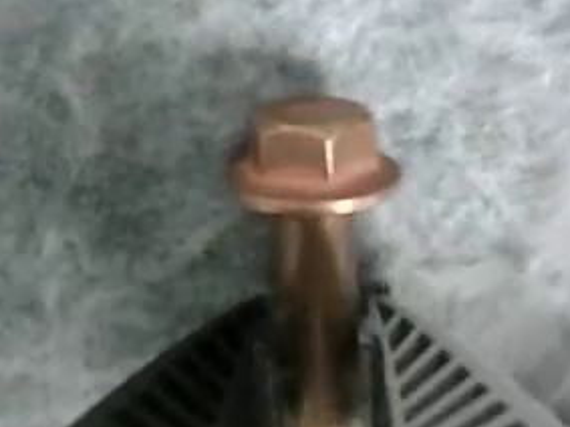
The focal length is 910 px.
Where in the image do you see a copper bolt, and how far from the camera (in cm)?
(315,166), 9.8 cm

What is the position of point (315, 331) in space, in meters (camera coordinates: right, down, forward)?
(0.004, 0.014, 0.111)

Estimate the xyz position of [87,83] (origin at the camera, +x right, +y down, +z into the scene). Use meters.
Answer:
(-0.024, -0.016, 0.112)

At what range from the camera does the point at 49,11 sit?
0.360ft

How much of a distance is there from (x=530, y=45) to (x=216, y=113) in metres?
0.040

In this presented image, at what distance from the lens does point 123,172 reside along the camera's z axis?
0.377 feet

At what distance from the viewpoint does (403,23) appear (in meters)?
0.109

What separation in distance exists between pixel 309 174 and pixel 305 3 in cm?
2.3

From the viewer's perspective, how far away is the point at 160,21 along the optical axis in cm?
11.0

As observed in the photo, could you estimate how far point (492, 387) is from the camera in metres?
0.099

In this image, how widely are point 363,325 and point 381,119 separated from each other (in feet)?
0.085

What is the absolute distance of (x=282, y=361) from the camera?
0.384 feet

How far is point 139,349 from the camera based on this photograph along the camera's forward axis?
4.78 inches

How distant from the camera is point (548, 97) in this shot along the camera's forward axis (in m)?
0.112

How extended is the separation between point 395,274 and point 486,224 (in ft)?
0.044
